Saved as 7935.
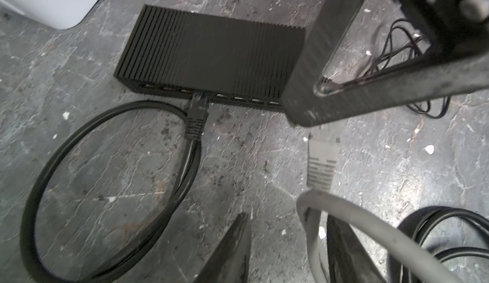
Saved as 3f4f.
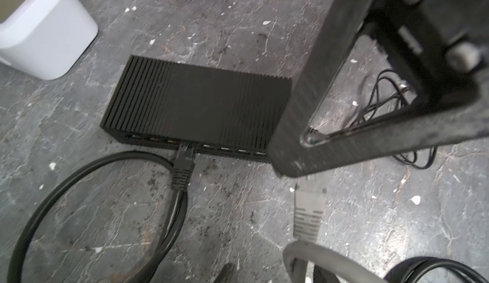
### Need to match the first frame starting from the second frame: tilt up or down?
Down

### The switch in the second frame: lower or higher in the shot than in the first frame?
Lower

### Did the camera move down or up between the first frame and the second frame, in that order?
Up

